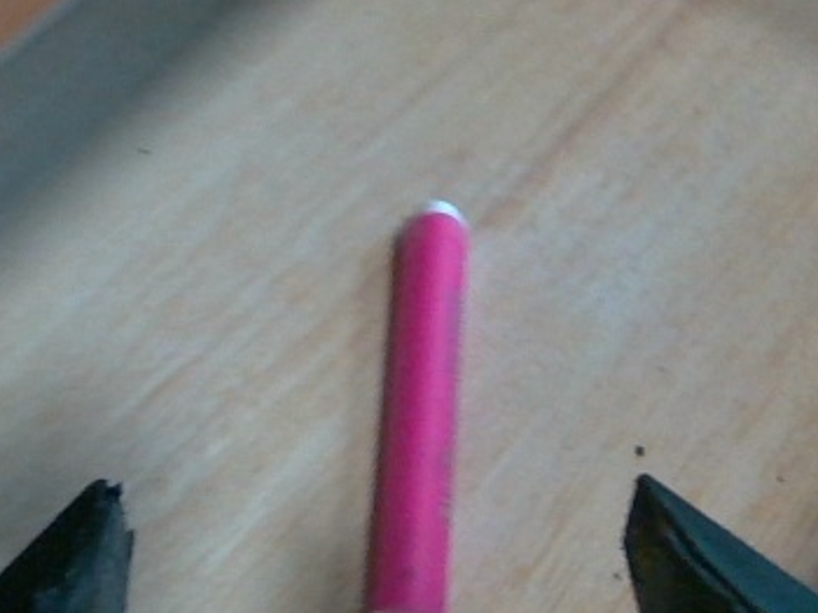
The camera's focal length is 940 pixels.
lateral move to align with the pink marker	2.0 cm to the right
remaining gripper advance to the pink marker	7.4 cm
